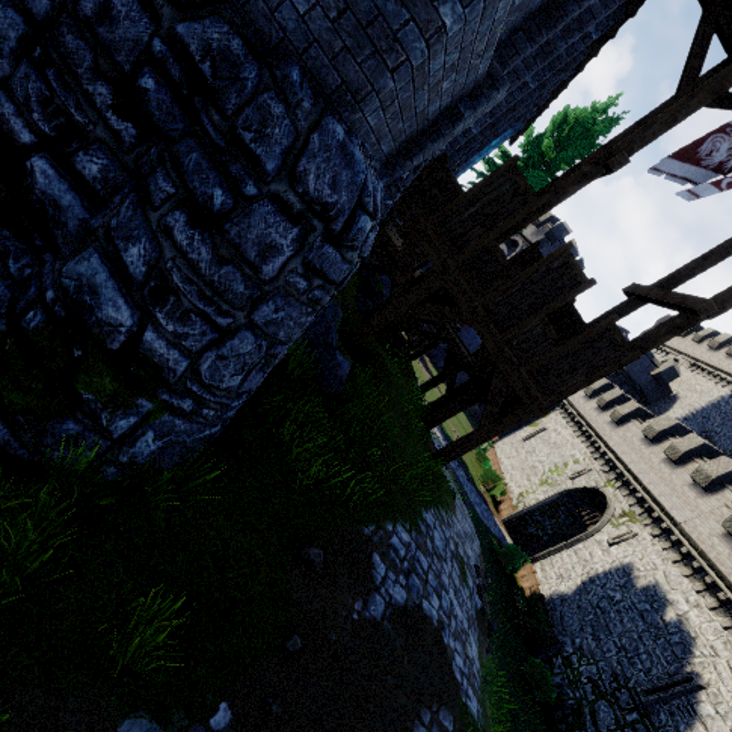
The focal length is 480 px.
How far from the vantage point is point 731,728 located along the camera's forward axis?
16349mm

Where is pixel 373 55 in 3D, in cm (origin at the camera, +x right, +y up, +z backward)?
(3, 278, -450)

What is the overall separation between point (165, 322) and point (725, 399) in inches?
1940

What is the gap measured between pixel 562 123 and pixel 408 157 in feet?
108

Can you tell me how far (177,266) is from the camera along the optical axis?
429cm

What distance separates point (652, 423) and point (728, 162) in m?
23.0

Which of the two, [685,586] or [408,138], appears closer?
[408,138]

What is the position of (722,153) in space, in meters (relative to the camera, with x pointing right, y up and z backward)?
(8.28, 4.97, -12.47)

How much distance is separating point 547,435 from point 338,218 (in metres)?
39.5

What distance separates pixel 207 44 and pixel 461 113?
4.37 meters

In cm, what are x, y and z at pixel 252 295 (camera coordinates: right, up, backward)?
(-110, 67, -455)

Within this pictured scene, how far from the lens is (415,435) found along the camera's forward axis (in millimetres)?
10960

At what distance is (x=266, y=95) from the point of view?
4.33 meters

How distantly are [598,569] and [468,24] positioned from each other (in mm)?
26872

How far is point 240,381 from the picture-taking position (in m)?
5.17

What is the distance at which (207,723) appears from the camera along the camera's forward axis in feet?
14.2

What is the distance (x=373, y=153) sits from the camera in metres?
6.54

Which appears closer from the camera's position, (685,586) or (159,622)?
(159,622)

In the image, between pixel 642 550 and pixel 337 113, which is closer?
pixel 337 113

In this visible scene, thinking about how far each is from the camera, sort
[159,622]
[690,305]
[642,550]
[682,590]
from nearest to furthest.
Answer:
[159,622], [690,305], [682,590], [642,550]

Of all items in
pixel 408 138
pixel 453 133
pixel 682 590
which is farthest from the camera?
pixel 682 590

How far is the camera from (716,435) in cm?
4316

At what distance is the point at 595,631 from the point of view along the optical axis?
2220 centimetres
